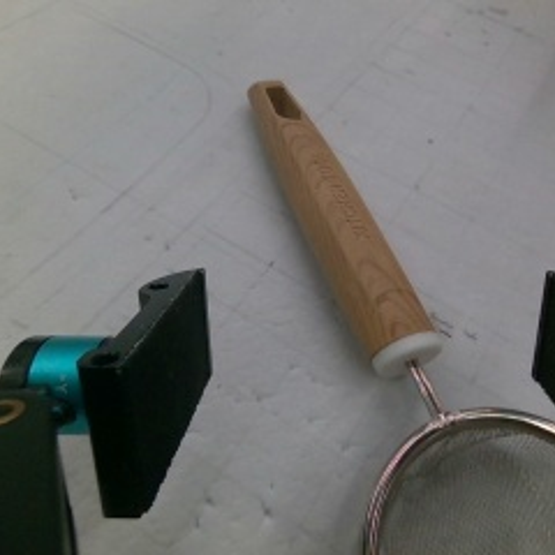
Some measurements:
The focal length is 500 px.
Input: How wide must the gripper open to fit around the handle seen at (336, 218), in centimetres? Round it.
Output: roughly 2 centimetres
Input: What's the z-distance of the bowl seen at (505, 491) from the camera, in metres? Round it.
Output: Estimated at 0.13 metres.
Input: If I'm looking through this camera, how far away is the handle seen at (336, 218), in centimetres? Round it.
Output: Depth: 15 centimetres.
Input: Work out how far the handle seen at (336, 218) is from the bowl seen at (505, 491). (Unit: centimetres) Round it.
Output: 9 centimetres or so.
